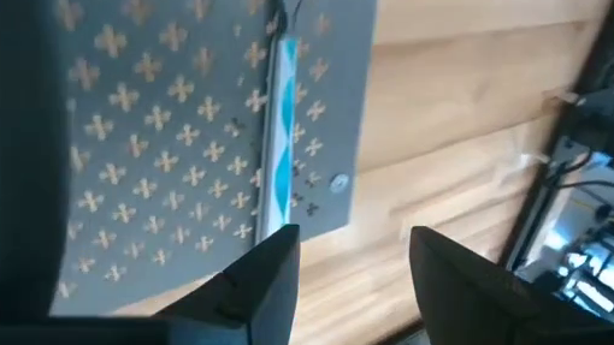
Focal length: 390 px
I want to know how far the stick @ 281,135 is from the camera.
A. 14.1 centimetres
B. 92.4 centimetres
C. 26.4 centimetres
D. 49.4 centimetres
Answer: A
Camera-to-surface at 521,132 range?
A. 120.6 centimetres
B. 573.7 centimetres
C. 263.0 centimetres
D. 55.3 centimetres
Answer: D
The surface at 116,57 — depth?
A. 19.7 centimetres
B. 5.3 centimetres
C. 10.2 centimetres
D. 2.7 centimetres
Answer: C
